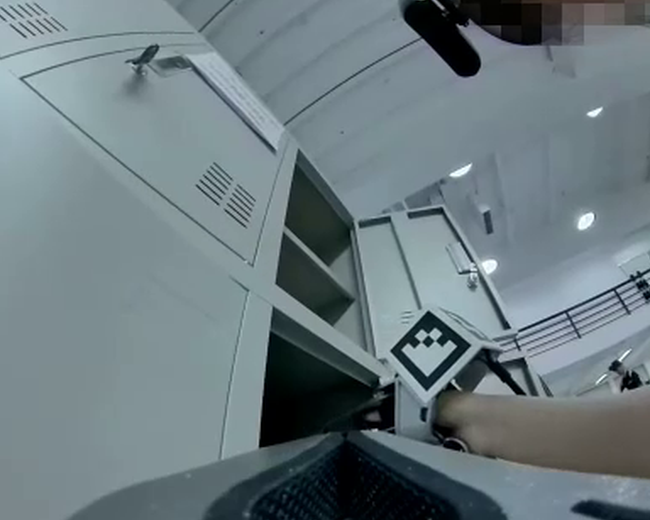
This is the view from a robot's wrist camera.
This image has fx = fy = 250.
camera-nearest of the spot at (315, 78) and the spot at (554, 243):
spot at (315, 78)
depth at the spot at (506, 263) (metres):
5.04
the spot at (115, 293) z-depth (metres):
0.12
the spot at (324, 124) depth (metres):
1.56
